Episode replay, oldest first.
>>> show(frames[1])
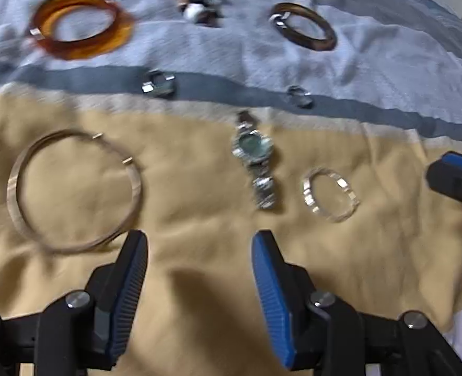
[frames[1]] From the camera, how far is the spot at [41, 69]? 0.177 m.
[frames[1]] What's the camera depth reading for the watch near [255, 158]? 0.189 m.
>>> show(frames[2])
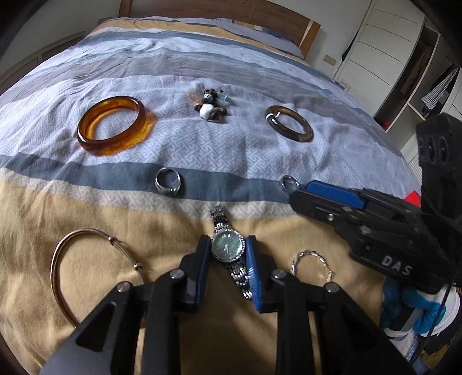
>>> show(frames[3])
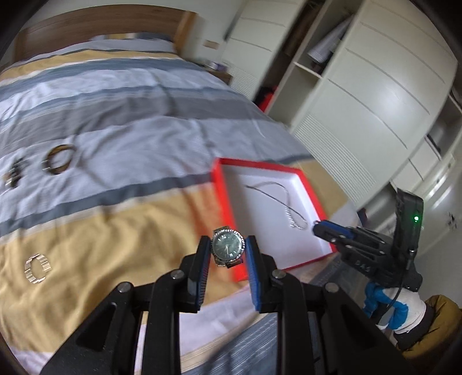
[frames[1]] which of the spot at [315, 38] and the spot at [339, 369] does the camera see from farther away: The spot at [315, 38].
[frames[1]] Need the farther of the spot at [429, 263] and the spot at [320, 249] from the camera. The spot at [429, 263].
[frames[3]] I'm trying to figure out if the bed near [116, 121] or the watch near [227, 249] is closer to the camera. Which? The watch.
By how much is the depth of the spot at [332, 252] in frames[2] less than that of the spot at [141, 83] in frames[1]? 0.067 m.
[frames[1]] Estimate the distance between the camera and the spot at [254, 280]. 0.143 m.
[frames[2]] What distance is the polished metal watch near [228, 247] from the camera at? 0.106 m.
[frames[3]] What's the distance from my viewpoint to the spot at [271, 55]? 1.144 m.
